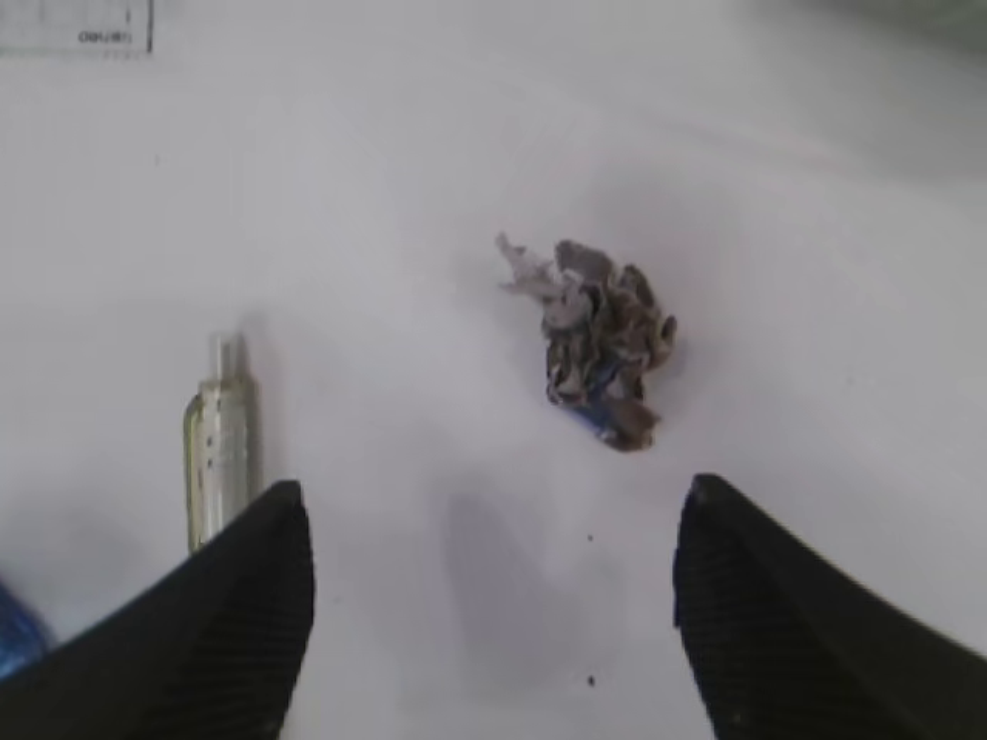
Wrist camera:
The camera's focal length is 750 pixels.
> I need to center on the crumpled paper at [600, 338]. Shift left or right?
Right.
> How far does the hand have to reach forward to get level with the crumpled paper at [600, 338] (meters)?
Approx. 0.044 m.
